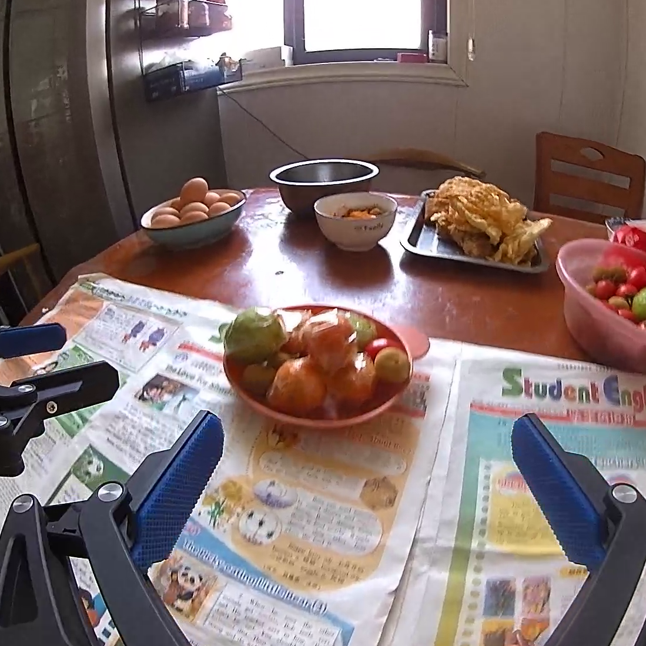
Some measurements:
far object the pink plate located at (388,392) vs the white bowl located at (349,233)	The white bowl
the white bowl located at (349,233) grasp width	10.0 cm
